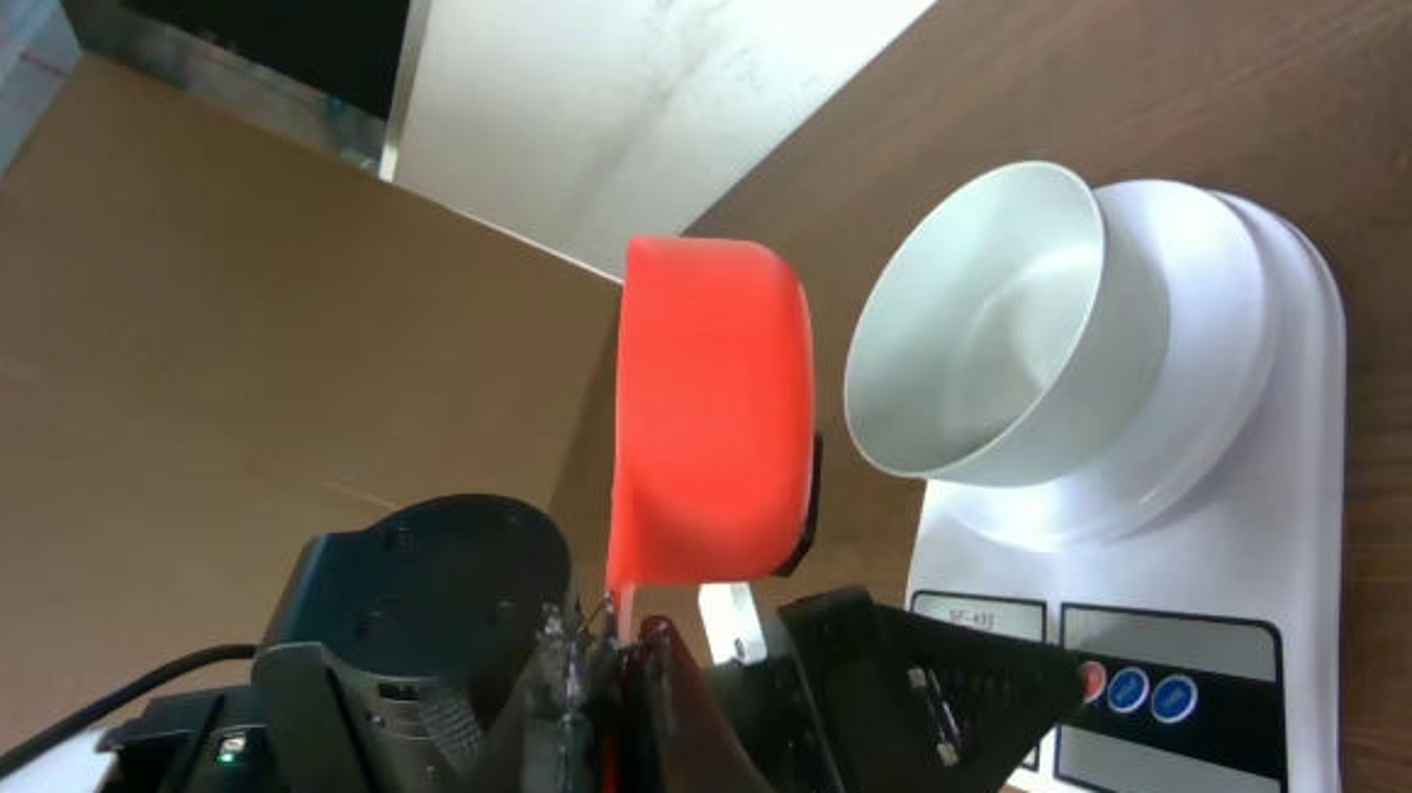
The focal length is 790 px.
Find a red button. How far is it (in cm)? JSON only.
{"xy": [1096, 679], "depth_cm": 25.0}
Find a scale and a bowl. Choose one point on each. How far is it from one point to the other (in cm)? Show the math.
Scale: pixel (1155, 563), depth ≈ 24.3 cm
Bowl: pixel (1009, 344), depth ≈ 31.3 cm
Offset across the image ≈ 7.1 cm
Depth offset = 31.3 − 24.3 = 7.0 cm
Distance = √(offset across the image² + depth offset²) = √(7.1² + 7.0²) = 10.0 cm
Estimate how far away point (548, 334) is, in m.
1.098
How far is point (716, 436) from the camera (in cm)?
10.5
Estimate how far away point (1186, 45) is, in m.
0.347
